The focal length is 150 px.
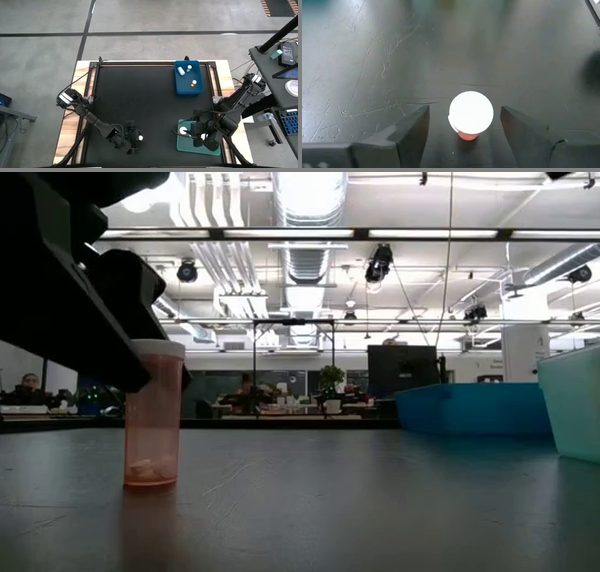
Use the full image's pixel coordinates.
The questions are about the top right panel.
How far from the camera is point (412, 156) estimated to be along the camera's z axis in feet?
0.238

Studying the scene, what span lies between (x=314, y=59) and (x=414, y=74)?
13.9cm

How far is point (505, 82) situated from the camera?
0.169m

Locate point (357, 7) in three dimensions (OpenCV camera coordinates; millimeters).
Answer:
(-149, -122, 234)

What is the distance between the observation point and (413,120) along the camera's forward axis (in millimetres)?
79

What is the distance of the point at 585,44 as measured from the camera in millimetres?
186

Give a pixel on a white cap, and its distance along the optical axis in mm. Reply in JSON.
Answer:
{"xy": [470, 112], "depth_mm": 92}

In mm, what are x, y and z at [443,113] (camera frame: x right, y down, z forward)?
(-10, 30, 156)

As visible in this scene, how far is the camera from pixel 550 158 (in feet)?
0.197

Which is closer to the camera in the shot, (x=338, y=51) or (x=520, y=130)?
(x=520, y=130)

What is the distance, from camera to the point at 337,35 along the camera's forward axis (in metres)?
0.211

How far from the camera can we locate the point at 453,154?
0.139 metres

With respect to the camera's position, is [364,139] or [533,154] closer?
[533,154]

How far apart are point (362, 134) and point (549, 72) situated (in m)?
0.213

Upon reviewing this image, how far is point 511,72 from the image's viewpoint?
0.568 ft

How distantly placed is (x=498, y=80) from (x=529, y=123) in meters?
0.098

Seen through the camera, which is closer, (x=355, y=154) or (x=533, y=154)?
(x=355, y=154)

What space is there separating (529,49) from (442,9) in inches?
5.35
